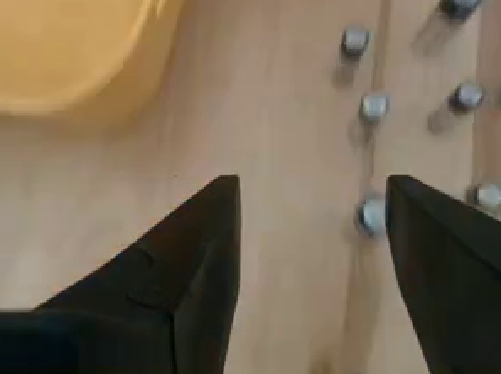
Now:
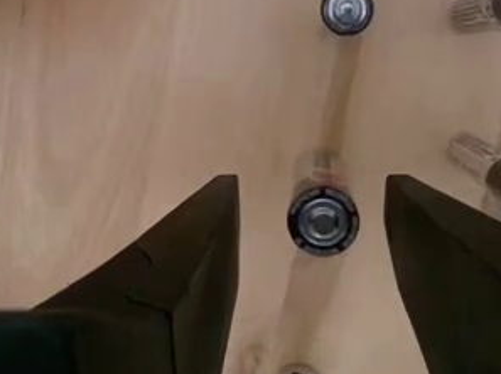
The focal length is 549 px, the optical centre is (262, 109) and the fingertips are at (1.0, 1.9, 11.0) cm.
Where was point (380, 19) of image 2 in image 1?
[387, 123]
